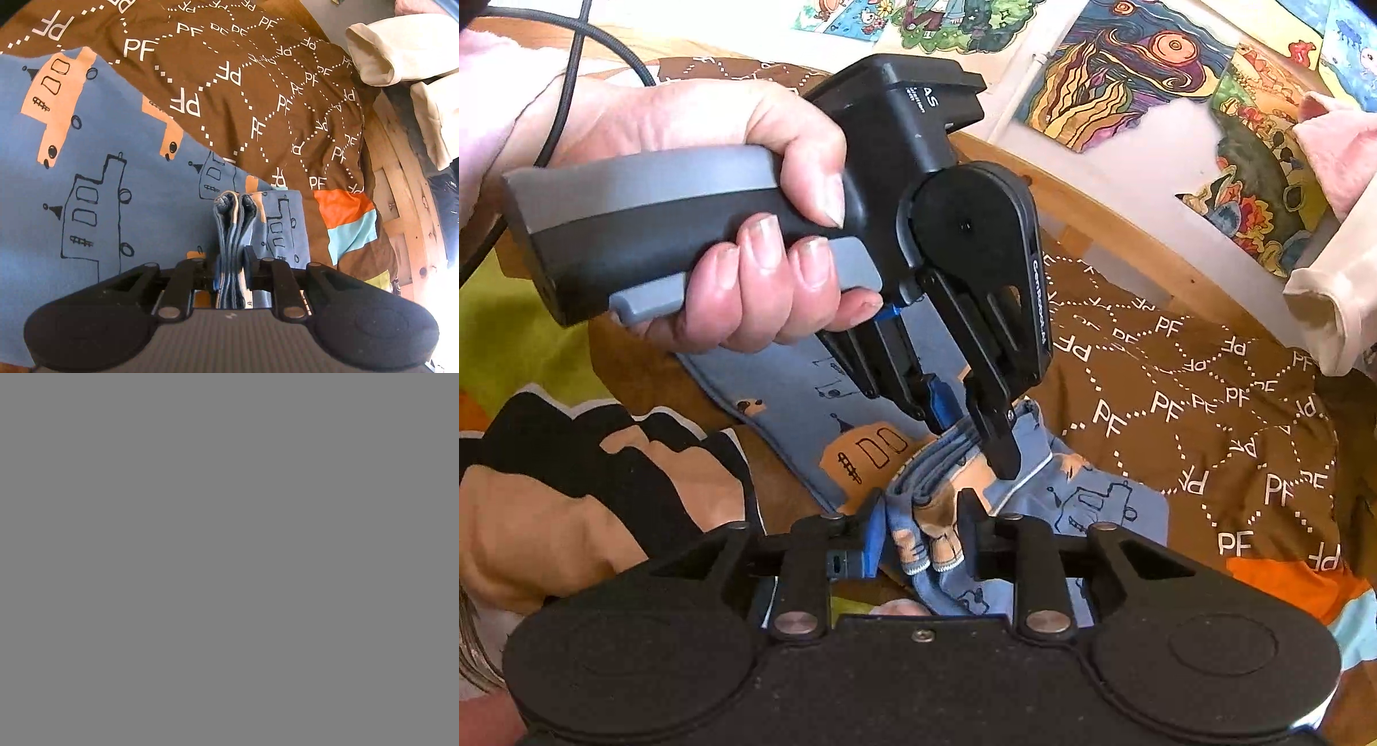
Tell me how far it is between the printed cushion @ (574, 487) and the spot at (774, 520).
3.2 inches.

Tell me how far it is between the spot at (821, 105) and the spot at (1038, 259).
3.9 inches.

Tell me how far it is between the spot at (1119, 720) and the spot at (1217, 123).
30.8 inches.

